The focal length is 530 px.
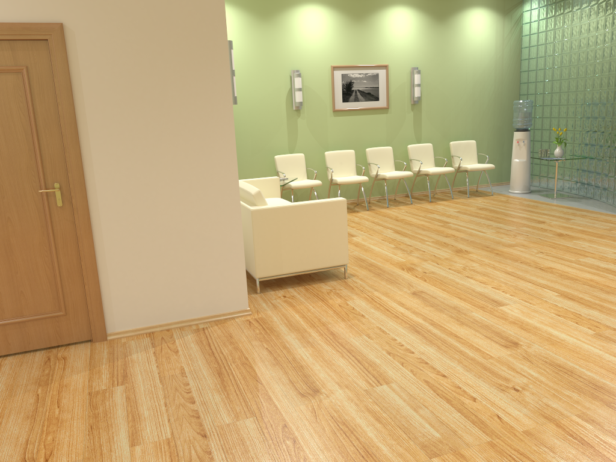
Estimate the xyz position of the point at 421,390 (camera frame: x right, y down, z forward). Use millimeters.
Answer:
(620, 869, 2902)

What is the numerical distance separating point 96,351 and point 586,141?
759cm

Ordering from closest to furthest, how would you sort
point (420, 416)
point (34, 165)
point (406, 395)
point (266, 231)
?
point (420, 416) < point (406, 395) < point (34, 165) < point (266, 231)

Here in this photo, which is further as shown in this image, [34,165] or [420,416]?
[34,165]

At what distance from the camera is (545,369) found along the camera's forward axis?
3061mm

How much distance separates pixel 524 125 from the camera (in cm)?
861

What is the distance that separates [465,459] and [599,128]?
22.9 feet

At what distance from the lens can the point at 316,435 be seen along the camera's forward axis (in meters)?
2.55

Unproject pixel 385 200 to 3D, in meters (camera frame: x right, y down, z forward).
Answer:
(1.29, -0.52, 8.90)

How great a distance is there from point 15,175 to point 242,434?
2.20 metres

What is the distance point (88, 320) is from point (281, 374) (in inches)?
59.1

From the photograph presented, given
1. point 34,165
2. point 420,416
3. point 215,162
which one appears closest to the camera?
point 420,416

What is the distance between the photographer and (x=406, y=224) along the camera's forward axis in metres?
7.01

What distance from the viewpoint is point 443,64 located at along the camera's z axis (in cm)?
894

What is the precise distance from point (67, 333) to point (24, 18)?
2050 mm

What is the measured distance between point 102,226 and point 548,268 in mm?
3826

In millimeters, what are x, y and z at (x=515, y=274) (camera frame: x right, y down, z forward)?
(1848, 389, 4756)

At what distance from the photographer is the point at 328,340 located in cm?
359

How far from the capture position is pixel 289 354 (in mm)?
3422

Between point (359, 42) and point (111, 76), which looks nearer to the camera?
point (111, 76)

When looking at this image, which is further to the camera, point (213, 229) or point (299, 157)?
point (299, 157)

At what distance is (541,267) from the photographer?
4.92 m

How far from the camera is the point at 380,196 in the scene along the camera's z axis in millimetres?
8985
